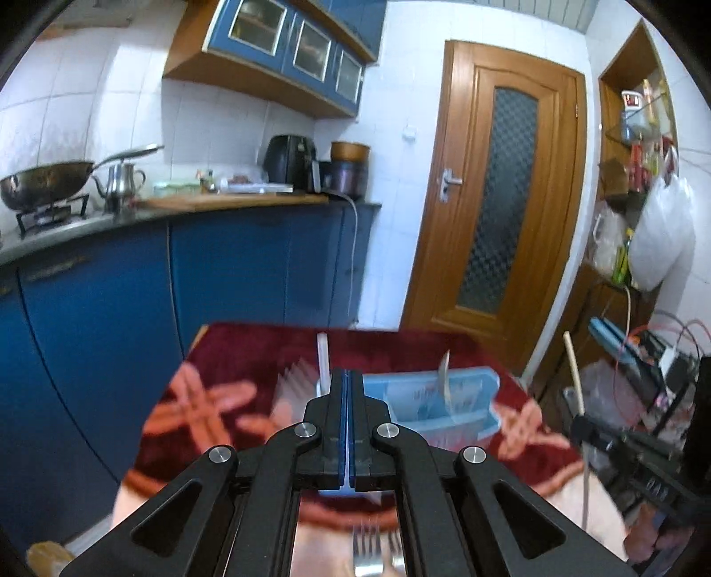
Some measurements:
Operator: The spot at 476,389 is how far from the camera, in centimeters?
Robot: 27.9 centimeters.
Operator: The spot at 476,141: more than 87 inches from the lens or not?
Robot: no
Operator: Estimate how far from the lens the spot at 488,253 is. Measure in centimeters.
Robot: 130.6 centimeters or so.
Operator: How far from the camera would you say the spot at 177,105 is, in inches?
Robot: I'd estimate 28.3 inches.
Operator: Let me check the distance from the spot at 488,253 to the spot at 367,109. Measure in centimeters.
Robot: It comes to 109.7 centimeters.
